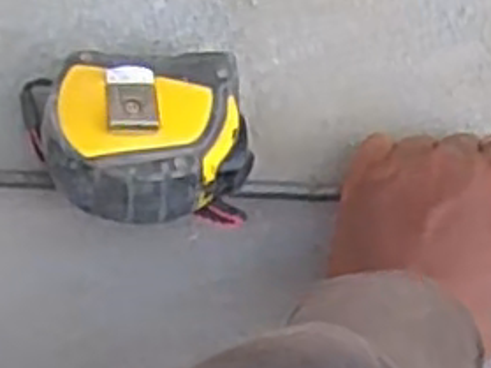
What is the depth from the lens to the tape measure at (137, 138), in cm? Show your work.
Edge pixels: (27, 134), (249, 134)
Actual size across the view: about 8.8 cm
Apparent size = 249 - 27 = 222 px
Focal length: about 1060 px
Distance from the camera = focal length * actual size / apparent size = 1060 * 8.8 / 222 = 42.0 cm
